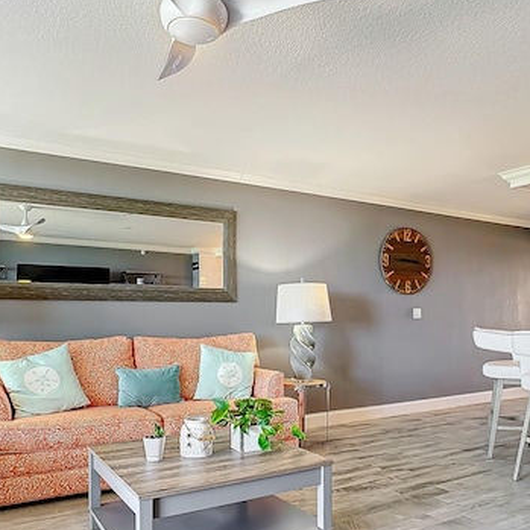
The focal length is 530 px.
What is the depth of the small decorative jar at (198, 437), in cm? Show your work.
Opposite edges: (196, 415), (196, 458)
True span ≈ 19.6 cm
Span in pixels = 458 − 415 = 43 px
Depth = focal length × true span ÷ span in pixels = 530 × 19.6 ÷ 43 = 241.6 cm
